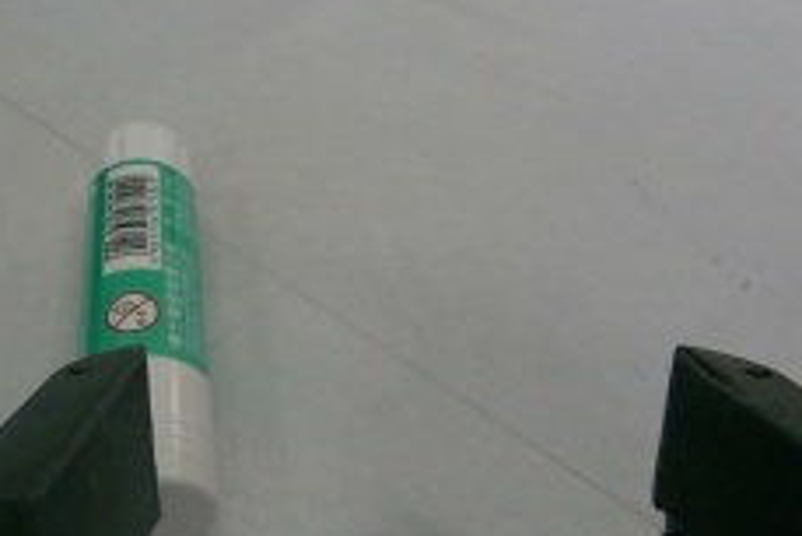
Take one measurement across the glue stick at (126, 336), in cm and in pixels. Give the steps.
True size ≈ 2.1 cm
Edges: (85, 340), (200, 330)
Size in pixels = √((200 − 85)² + (340 − 330)²) = 115 px
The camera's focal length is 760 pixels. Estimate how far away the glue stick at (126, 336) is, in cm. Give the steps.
Distance from the camera = focal length × true size / size in pixels = 760 × 2.1 / 115 = 13.9 cm
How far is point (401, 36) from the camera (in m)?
0.245
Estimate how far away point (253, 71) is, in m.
0.233
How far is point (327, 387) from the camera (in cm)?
16.0
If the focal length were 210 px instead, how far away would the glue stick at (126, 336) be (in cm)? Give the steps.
Distance from the camera = focal length × true size / size in pixels = 210 × 2.1 / 115 = 3.8 cm
